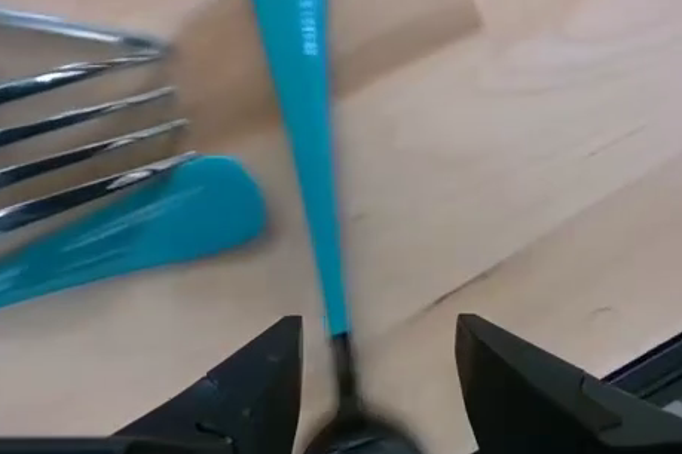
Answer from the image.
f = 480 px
the teal-handled spoon located at (x=306, y=160) fingertip range - 1.7 inches.
